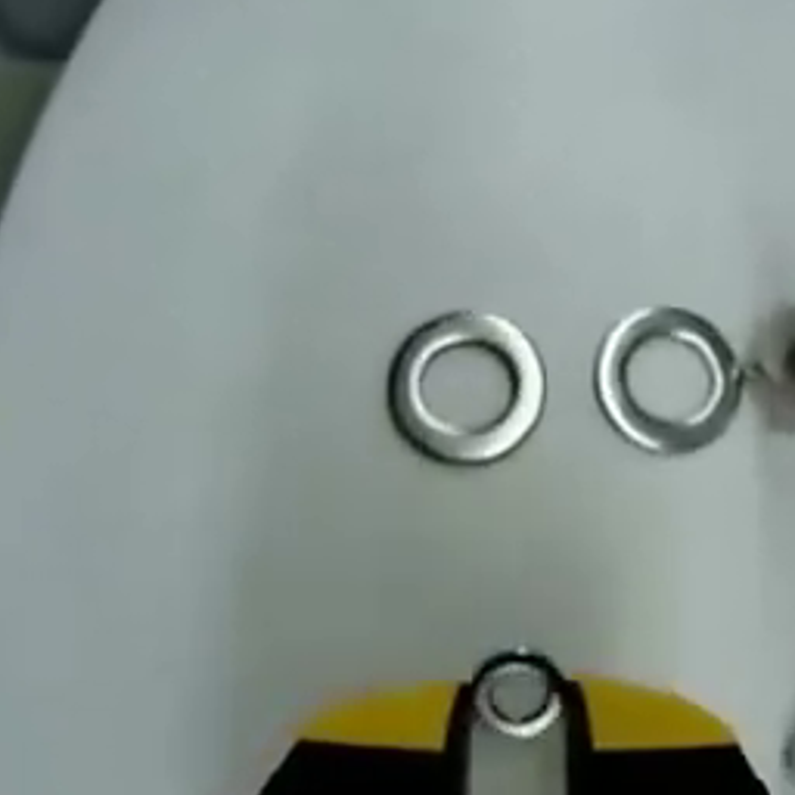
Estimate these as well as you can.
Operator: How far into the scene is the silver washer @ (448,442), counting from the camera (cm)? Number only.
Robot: 14.6
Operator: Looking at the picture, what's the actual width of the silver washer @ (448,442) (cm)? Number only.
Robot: 3.6
